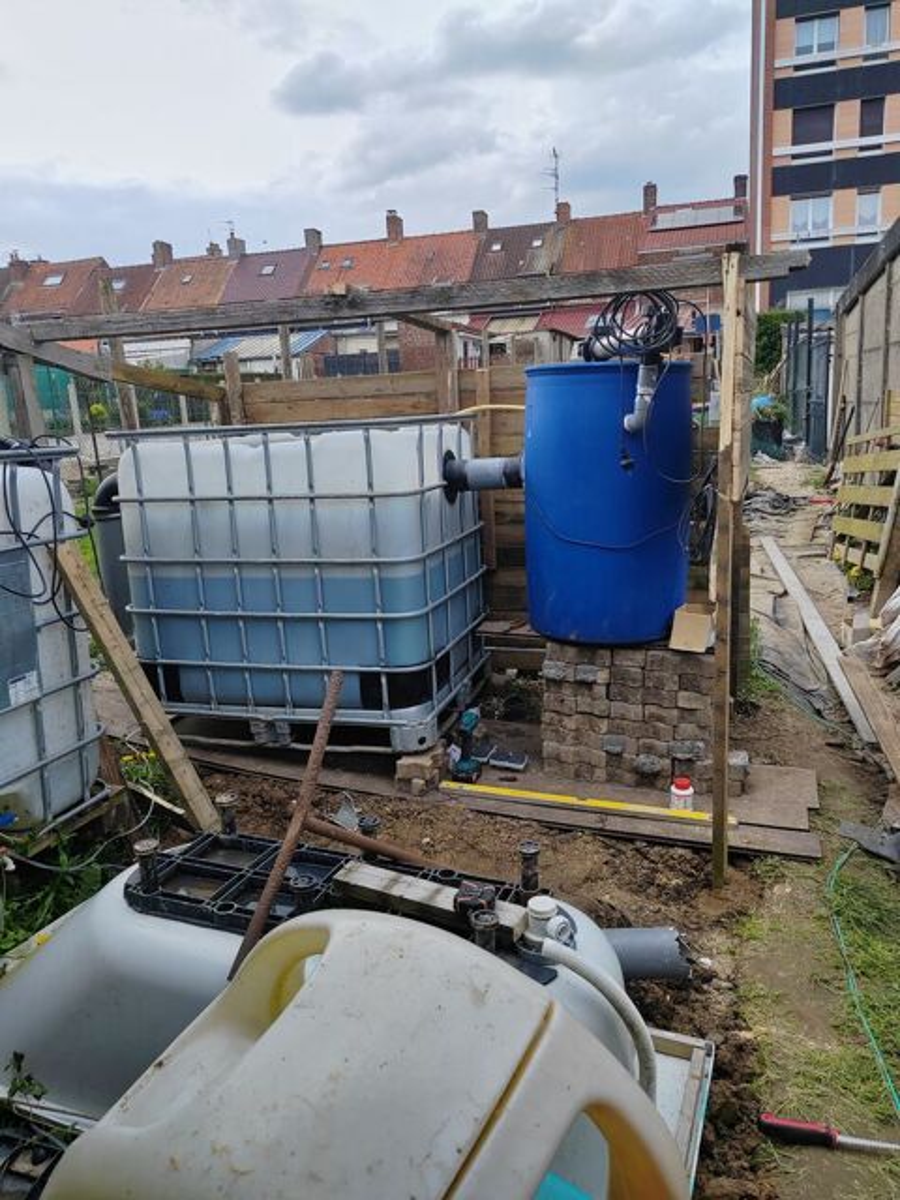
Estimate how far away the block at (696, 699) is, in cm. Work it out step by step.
Endpoints: (676, 699), (711, 703)
Physical size ≈ 11.8 cm
Size in the image = √((711 − 676)² + (703 − 699)²) = 35 px
Focal length ≈ 940 px
Depth = focal length × physical size ÷ size in the image = 940 × 11.8 ÷ 35 = 316.9 cm
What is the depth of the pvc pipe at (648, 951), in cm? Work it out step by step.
Endpoints: (604, 930), (690, 978)
Physical size ≈ 24.0 cm
Size in the image = √((690 − 604)² + (978 − 930)²) = 98 px
Depth = focal length × physical size ÷ size in the image = 940 × 24.0 ÷ 98 = 230.2 cm
